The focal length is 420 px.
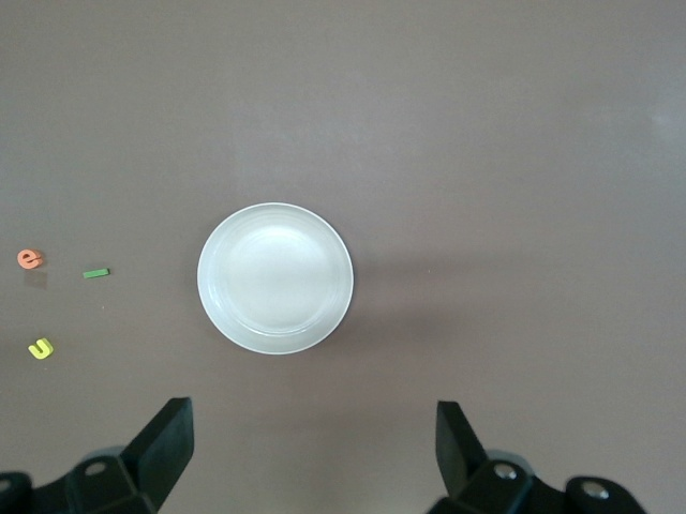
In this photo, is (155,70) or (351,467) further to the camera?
(351,467)

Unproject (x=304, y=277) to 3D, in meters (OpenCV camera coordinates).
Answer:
(-0.054, 0.025, 0.551)

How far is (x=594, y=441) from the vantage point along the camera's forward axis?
1.942 feet

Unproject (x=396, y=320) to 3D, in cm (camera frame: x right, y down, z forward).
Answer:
(6.8, 8.4, 56.4)

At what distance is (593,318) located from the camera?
566mm

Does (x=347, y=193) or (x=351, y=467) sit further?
(x=351, y=467)

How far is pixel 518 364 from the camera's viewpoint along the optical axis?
575 millimetres

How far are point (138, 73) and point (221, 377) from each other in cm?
41.1

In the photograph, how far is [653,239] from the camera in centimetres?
55.1

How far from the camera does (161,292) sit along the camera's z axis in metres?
0.556

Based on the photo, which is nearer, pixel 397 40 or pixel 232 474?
pixel 397 40

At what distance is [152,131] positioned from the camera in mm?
524

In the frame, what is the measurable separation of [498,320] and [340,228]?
0.251 m

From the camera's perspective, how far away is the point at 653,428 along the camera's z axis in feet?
1.936

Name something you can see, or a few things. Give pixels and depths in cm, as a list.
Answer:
- beige plate (274, 278): 55.1 cm
- brown table (513, 161): 53.5 cm

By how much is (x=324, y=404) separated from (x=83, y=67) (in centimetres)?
53.8

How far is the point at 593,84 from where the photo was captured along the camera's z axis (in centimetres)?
52.1

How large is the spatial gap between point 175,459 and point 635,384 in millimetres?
655
